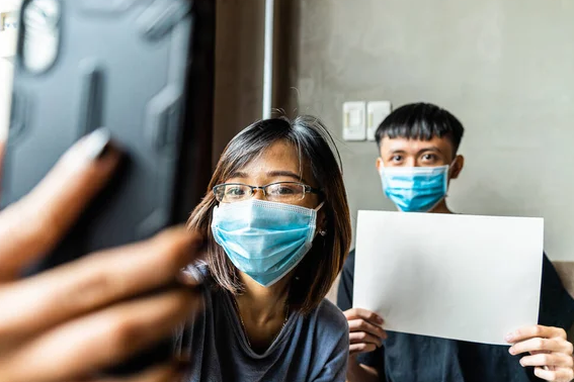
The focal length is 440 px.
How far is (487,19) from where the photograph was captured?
1.28 m

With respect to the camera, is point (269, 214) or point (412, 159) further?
point (412, 159)

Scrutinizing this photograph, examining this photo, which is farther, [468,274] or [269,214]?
[468,274]

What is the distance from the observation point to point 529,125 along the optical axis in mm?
1256

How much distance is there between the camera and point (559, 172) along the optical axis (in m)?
1.25

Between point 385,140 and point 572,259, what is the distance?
2.15 feet

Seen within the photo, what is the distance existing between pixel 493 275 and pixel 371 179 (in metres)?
0.58

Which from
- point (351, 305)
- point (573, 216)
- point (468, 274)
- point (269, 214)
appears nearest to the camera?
point (269, 214)

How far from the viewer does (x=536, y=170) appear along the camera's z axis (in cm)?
126

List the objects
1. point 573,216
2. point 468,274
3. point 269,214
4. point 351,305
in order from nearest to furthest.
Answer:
point 269,214 → point 468,274 → point 351,305 → point 573,216

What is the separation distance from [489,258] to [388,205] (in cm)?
52

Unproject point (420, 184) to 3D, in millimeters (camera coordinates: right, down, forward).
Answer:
(308, -15, 1024)

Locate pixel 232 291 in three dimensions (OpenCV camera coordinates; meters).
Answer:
(-0.09, 0.17, 0.72)

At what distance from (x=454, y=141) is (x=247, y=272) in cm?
65

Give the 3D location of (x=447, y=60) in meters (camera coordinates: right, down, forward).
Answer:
(0.47, -0.38, 1.31)

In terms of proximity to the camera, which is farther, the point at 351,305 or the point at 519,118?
the point at 519,118

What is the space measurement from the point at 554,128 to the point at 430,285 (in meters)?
0.69

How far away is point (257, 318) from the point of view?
762 mm

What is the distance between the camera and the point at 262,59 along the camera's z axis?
1306 millimetres

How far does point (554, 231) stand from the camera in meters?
1.25

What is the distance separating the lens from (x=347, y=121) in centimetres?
137

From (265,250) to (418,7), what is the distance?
1.00 m

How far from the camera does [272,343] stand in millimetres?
726
